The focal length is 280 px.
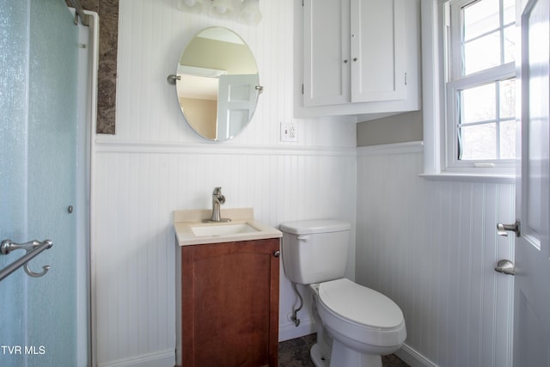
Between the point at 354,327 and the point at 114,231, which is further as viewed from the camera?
the point at 114,231

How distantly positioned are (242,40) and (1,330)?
1611 millimetres

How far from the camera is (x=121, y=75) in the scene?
1.42m

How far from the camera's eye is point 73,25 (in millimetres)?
1213

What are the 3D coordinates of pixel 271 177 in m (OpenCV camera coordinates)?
(-0.02, -0.04, 1.74)

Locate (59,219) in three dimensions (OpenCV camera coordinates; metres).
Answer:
(-0.85, 0.14, 1.09)

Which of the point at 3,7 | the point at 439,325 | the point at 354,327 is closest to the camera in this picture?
the point at 3,7

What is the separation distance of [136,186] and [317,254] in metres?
1.07

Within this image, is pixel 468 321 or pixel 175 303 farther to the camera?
pixel 175 303

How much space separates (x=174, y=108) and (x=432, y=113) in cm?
137

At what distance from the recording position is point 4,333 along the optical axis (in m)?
0.72

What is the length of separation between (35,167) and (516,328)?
159 centimetres

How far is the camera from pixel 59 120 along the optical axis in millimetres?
1067

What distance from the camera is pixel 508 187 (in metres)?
1.12

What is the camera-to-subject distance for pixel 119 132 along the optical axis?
1.42m

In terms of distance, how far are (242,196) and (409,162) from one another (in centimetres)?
99

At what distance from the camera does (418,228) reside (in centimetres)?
154

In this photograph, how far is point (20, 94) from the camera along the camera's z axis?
778 millimetres

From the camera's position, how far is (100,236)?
1406 millimetres

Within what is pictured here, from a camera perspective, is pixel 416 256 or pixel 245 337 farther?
pixel 416 256

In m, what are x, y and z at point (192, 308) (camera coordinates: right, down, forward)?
(-0.36, 0.54, 1.19)

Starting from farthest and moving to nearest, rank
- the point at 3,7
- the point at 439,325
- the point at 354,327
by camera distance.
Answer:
the point at 439,325 → the point at 354,327 → the point at 3,7

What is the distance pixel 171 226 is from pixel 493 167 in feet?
5.30
